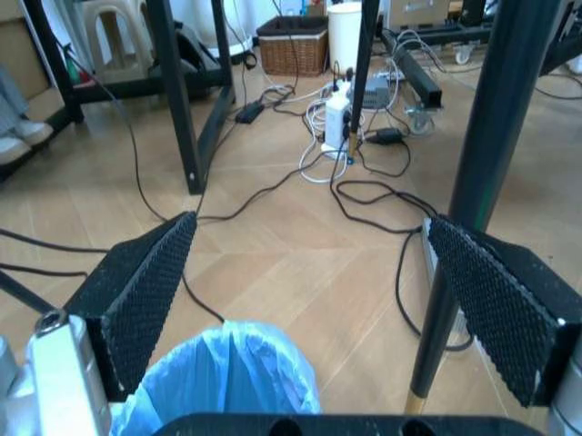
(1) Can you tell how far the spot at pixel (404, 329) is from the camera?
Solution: Somewhere near 644 mm.
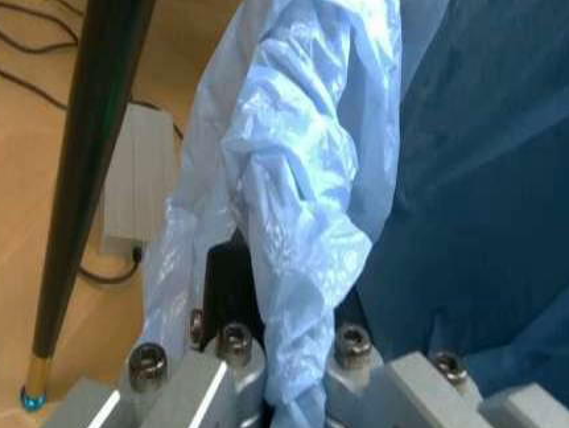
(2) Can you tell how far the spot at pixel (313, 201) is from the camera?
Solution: Somewhere near 106 mm.
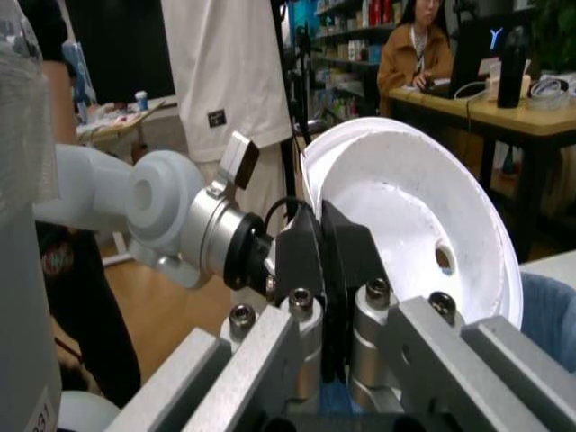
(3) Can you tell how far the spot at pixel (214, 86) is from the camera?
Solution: Somewhere near 802 mm.
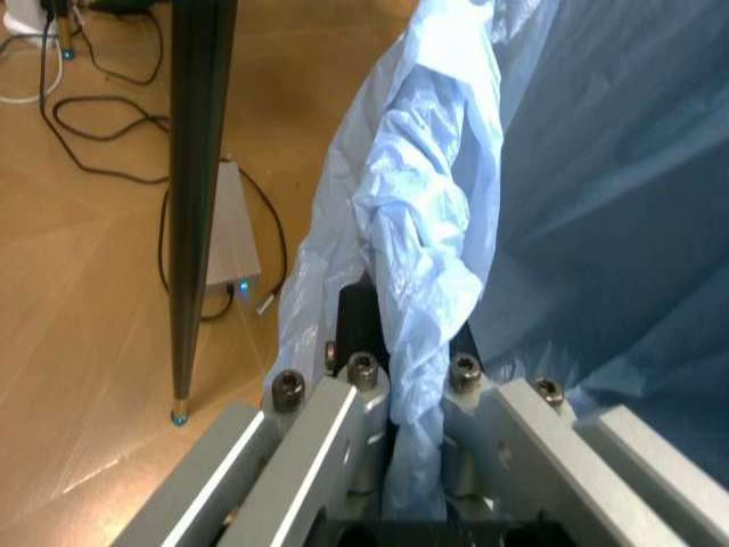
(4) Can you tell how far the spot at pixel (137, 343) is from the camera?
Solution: Somewhere near 770 mm.
